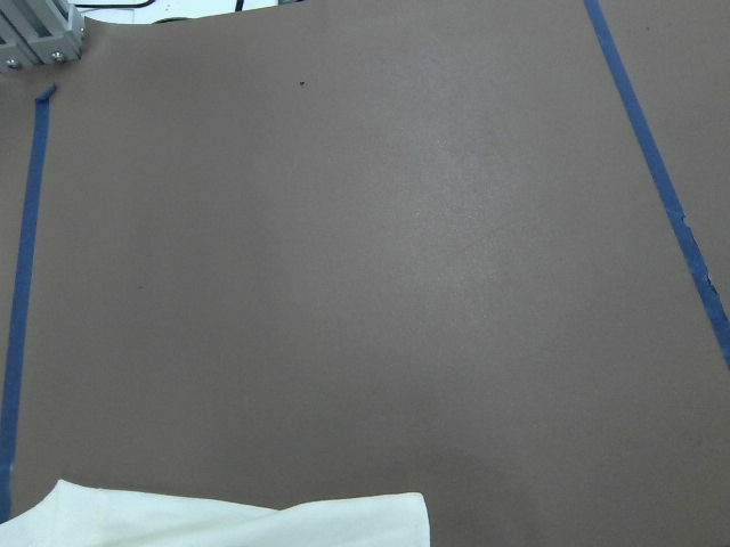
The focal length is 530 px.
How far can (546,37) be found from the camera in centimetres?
37.2

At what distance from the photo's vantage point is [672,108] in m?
0.343

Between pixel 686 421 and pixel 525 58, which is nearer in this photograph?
pixel 686 421

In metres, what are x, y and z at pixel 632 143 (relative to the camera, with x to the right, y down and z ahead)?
(0.169, -0.082, 0.335)

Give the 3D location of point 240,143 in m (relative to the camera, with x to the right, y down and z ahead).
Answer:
(-0.085, -0.087, 0.354)

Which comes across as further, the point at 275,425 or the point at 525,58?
the point at 525,58

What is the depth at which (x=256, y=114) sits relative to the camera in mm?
362

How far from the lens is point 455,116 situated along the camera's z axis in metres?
0.351

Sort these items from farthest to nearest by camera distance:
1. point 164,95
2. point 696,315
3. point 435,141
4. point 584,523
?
point 164,95 → point 435,141 → point 696,315 → point 584,523

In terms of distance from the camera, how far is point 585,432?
272mm

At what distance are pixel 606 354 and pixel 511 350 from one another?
1.99 inches

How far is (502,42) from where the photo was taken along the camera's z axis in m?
0.373

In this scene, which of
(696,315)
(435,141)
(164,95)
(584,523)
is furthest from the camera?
(164,95)

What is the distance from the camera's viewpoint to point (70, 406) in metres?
0.293

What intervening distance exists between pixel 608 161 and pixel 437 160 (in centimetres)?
10.7

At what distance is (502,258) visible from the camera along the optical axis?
1.021 ft

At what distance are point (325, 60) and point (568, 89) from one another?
0.169m

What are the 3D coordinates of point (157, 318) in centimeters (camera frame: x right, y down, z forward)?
(-12.2, 2.7, 31.0)

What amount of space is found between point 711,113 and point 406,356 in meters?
0.255

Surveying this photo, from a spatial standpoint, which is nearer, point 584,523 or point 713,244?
point 584,523

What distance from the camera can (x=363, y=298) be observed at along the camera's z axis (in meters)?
0.307

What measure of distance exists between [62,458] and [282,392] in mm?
123

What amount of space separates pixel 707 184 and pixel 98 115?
1.323 ft
